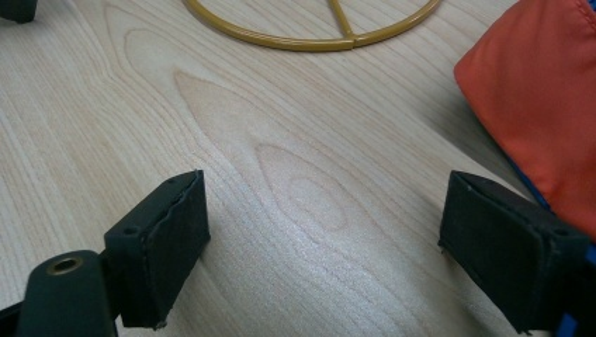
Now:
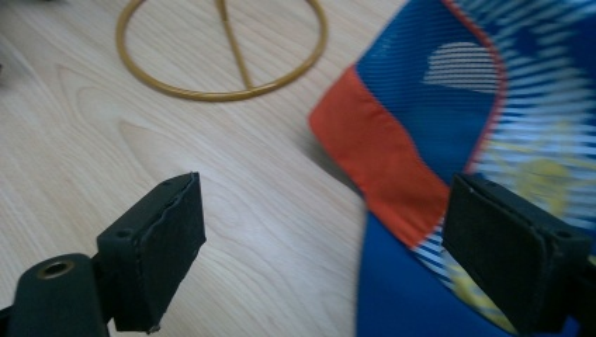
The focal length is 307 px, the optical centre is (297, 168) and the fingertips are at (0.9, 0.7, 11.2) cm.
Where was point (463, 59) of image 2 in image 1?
out of view
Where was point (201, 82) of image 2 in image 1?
[283, 27]
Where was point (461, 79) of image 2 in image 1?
out of view
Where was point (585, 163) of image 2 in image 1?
out of view
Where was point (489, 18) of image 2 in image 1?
out of view
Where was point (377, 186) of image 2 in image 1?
[575, 184]
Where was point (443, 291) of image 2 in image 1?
out of view
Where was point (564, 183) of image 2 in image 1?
out of view
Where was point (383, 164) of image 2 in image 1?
[591, 150]
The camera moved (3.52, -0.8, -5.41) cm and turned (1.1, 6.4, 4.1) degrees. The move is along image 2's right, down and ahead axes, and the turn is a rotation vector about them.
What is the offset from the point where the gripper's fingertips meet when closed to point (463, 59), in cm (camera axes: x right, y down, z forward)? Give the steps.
Same point in image 1: out of view, so can't triangulate
Depth by eye ≈ 12.2 cm
Right of the camera = (x - centre x) × depth / focal length = (463 - 297) × 12.2 / 307 = 6.6 cm
Down from the camera = (y - centre y) × depth / focal length = (59 - 168) × 12.2 / 307 = -4.3 cm
From the fingertips = (right, down, depth) - fingertips = (6.6, -4.3, 12.2) - (0.9, 0.7, 11.2) = (5.7, -5.0, 1.0) cm
Between the fingers? no
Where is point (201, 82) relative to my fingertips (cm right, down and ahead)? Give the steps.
Same point in image 1: (283, 27)
Lens distortion: small
Without the rotation = (283, 27) rotated by (-1.1, -6.4, -4.1) degrees = (239, 35)
Disparity in y = 35 - 82 = -47 px
Pixels from centre = 35 - 168 = -133 px
Depth = (focal length × move down - pixels from centre × move ahead) / disparity = (307 × (-0.8) - (-133) × (-5.41)) / (-47) = (-245.6 - 719.53) / (-47) = -965.13 / (-47) = 20.5 cm
Right of the camera = (x - centre x) × depth / focal length = (201 - 297) × 20.5 / 307 = -6.4 cm
Down from the camera = (y - centre y) × depth / focal length = (82 - 168) × 20.5 / 307 = -5.7 cm
From the fingertips = (right, down, depth) - fingertips = (-6.4, -5.7, 20.5) - (0.9, 0.7, 11.2) = (-7.3, -6.4, 9.3) cm
Between the fingers? no
